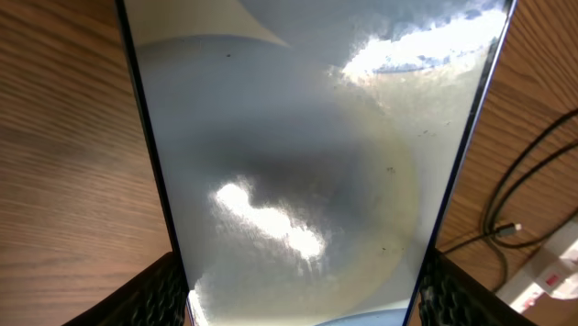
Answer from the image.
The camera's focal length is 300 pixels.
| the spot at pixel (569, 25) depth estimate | 9.1 in |
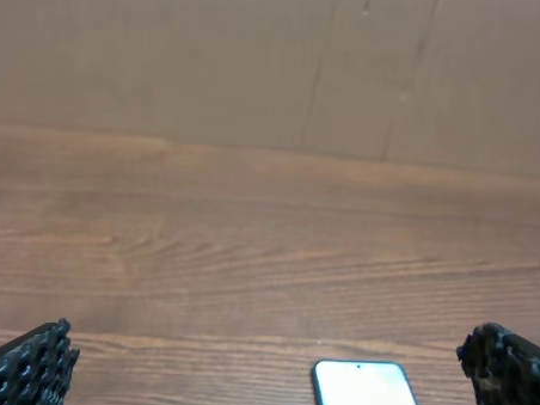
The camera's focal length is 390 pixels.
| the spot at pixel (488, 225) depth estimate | 21.8 in |
